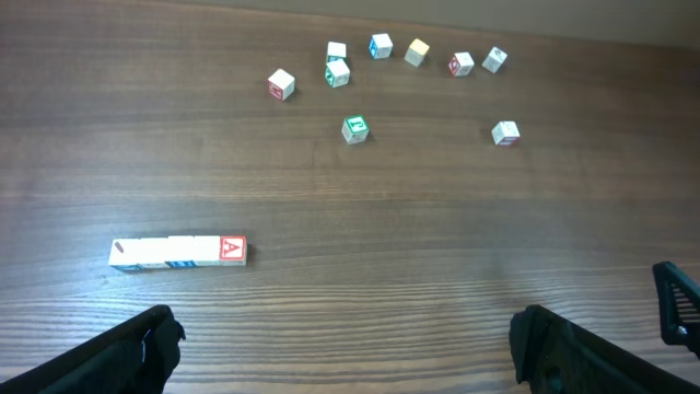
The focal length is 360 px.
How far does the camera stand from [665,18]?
75.6 centimetres

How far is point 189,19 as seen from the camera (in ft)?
1.981

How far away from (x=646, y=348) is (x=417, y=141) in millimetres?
453

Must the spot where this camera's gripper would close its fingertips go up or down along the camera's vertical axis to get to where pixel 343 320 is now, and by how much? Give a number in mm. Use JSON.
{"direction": "down", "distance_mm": 121}

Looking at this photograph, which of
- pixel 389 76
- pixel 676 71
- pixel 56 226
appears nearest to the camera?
pixel 56 226

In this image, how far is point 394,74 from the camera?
25.04 inches

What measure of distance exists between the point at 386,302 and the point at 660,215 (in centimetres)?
52.9

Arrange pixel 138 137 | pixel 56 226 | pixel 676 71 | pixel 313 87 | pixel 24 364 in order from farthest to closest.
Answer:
pixel 676 71
pixel 313 87
pixel 138 137
pixel 56 226
pixel 24 364

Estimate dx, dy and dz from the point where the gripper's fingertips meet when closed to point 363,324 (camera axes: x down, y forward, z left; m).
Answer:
(0.128, 0.357, -0.017)

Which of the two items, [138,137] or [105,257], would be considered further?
[138,137]

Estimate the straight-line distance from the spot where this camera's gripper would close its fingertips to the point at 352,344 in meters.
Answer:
0.376

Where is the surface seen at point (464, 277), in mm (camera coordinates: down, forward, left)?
(112, 503, -161)

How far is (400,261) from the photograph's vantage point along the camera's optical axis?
1.626 ft

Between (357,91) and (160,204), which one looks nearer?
(160,204)

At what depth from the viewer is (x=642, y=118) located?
713 millimetres

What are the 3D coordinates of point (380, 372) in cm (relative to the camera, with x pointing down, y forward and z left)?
(21.4, 43.3, -3.6)

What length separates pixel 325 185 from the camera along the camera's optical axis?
1.711 ft

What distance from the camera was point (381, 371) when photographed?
0.433 metres

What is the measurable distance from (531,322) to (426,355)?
40.1 cm

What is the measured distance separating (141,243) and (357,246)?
0.267 m

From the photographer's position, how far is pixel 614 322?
20.34 inches

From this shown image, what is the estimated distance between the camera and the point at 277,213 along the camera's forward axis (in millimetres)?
491

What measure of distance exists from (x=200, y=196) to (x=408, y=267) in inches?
11.86

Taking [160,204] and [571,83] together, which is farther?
[571,83]

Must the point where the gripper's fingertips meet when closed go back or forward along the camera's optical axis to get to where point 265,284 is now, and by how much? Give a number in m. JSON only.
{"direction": "forward", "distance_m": 0.356}

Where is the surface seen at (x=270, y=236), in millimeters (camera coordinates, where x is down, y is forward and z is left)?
(52, 477, 108)

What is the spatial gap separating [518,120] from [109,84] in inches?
26.77
